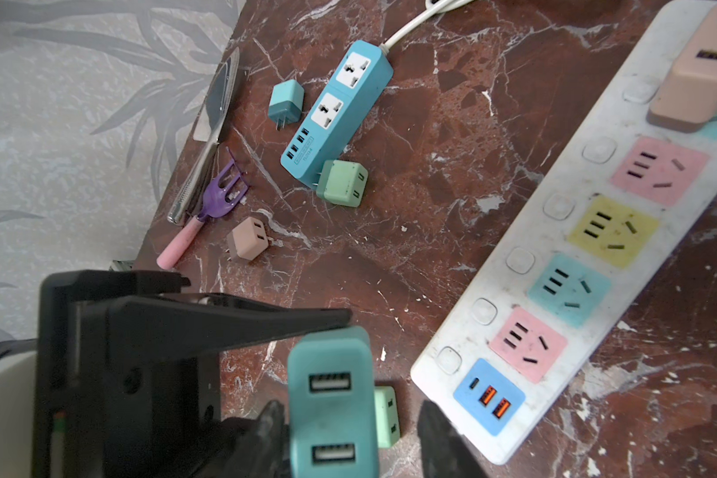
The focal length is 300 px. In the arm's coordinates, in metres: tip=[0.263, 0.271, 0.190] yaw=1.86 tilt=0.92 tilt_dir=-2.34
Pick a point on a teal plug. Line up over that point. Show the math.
Teal plug: pixel (329, 360)
Going straight down, the gripper lands at: (343, 414)
Offset right in the image ~ 0.001 m
Offset up in the image ~ 0.015 m
Image right, in the arm's axes = (cos(yaw), sin(yaw)) = (cos(1.86), sin(1.86)) = (-0.285, 0.958)
Image up, in the arm's axes = (-sin(yaw), cos(yaw)) = (-0.958, -0.285)
Move = offset right * image right + offset up * image up = 0.001 * (-0.285, 0.958) + 0.015 * (-0.958, -0.285) = (-0.015, -0.003) m
Goal = tip + move = (0.263, 0.271) + (-0.015, -0.003) = (0.248, 0.268) m
Length of the move = sqrt((-0.015)**2 + (-0.003)**2) = 0.015 m
Lined up to begin with (within 0.02 m)? 0.015 < 0.02, so yes
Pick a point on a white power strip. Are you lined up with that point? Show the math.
White power strip: pixel (569, 297)
Going straight down, the gripper lands at: (343, 414)
Offset right in the image ~ 0.075 m
Offset up in the image ~ 0.045 m
Image right, in the arm's axes = (cos(yaw), sin(yaw)) = (cos(1.86), sin(1.86)) = (-0.285, 0.958)
Image up, in the arm's axes = (-sin(yaw), cos(yaw)) = (-0.958, -0.285)
Move = offset right * image right + offset up * image up = 0.075 * (-0.285, 0.958) + 0.045 * (-0.958, -0.285) = (-0.064, 0.059) m
Goal = tip + move = (0.263, 0.271) + (-0.064, 0.059) = (0.199, 0.330) m
Length of the move = sqrt((-0.064)**2 + 0.059**2) = 0.087 m
Lined up (within 0.02 m)? 0.087 >= 0.02, so no
